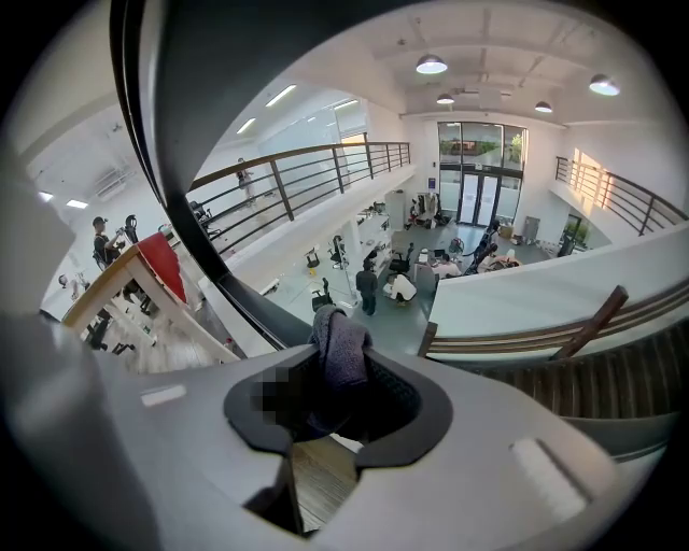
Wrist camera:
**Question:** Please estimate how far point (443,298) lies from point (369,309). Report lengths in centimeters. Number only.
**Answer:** 225.9

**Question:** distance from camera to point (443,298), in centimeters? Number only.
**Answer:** 175.1

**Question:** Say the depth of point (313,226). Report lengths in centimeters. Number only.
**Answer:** 211.3

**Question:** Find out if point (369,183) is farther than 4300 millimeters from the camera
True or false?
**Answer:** False

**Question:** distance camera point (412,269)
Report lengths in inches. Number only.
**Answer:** 180.1

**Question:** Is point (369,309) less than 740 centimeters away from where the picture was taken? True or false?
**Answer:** True

